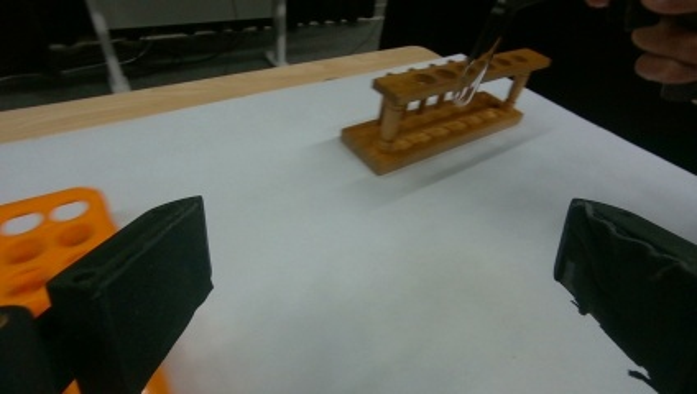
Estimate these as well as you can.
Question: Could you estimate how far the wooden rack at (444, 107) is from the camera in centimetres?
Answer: Roughly 43.5 centimetres.

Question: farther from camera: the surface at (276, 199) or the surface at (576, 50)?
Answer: The surface at (576, 50).

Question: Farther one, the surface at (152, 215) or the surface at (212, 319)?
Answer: The surface at (212, 319).

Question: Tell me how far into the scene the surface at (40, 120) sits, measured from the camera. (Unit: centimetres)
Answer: Roughly 37.3 centimetres.

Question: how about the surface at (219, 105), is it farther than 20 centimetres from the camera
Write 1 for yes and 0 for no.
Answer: 1

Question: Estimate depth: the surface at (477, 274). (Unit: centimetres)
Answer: Roughly 27.6 centimetres.

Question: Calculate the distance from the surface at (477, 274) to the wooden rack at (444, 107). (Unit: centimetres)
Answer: Roughly 23.3 centimetres.

